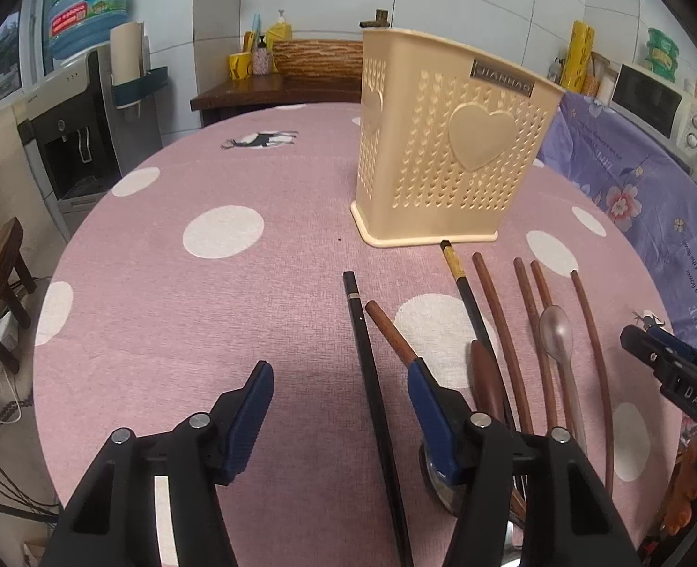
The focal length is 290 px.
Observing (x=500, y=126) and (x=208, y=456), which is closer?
(x=208, y=456)

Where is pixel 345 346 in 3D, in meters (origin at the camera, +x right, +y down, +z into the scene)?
(-0.001, 0.036, 0.162)

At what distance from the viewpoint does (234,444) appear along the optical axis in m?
0.067

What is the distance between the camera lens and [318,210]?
0.247 meters

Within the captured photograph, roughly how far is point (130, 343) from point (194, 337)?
0.161ft

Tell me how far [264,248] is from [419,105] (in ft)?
0.482

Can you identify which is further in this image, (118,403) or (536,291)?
(536,291)

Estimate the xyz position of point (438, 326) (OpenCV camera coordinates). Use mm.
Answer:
(58, 27, 177)

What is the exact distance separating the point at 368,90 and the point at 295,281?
0.140 meters

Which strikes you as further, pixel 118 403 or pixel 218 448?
pixel 118 403

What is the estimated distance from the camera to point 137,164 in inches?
24.94

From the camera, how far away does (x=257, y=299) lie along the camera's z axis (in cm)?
17.8

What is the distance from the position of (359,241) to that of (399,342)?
9.3cm

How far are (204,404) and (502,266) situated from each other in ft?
0.796

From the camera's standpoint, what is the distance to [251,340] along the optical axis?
0.159 meters

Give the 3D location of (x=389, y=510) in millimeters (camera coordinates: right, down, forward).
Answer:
(20, 106, 103)

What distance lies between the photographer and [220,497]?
0.098 metres

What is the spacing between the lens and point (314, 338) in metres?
0.164

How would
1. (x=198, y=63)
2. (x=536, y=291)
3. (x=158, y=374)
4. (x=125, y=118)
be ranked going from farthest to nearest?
(x=198, y=63) → (x=125, y=118) → (x=536, y=291) → (x=158, y=374)

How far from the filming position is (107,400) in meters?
0.117

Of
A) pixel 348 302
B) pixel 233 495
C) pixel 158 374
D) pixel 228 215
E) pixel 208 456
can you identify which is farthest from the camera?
pixel 228 215

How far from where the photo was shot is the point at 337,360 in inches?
6.14

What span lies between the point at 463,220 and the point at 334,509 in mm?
219
